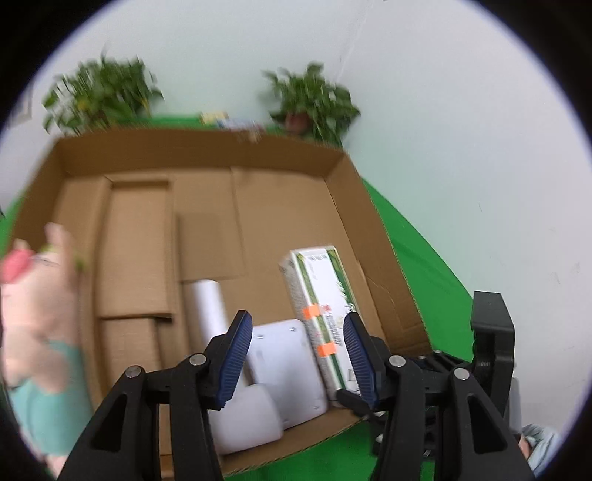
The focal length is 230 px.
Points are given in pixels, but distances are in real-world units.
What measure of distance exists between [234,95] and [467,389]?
1024mm

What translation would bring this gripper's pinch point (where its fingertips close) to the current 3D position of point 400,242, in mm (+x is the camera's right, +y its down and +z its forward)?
(201, -60, 293)

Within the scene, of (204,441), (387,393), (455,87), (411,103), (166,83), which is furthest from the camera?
(166,83)

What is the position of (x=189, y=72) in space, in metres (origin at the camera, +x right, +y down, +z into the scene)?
(-0.421, -0.703, 0.592)

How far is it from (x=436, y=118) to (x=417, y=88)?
115 mm

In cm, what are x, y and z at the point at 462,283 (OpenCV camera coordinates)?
(36.3, 6.4, 41.1)

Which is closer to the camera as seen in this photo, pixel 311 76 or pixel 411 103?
pixel 411 103

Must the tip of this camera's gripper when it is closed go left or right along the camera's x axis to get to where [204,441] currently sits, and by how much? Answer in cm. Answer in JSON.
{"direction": "left", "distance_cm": 2.3}

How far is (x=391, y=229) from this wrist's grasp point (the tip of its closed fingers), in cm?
39.1

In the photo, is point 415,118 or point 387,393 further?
point 415,118

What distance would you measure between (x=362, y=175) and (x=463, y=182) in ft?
1.114

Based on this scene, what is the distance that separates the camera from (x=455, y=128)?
0.374 metres

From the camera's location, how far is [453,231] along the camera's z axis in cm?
42.9

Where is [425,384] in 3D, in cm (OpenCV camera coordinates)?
(4.6, 4.7, 6.4)

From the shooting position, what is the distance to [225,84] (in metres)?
0.685

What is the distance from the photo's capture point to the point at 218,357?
79 millimetres

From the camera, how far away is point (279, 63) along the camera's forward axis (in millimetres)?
658

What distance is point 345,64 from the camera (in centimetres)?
64.1

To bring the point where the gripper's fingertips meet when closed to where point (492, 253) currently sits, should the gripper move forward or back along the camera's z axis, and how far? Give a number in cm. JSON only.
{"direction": "forward", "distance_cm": 21.5}

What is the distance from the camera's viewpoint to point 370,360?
76mm

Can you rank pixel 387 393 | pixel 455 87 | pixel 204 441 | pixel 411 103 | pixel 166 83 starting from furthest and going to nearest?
pixel 166 83
pixel 411 103
pixel 455 87
pixel 387 393
pixel 204 441

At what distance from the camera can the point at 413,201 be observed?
1.708 feet

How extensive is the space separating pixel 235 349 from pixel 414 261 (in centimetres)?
38.6

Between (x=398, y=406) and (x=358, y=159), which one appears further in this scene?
(x=358, y=159)

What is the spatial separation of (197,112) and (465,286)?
41.17 inches

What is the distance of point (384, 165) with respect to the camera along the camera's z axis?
587mm

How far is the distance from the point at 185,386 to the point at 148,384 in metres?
0.020
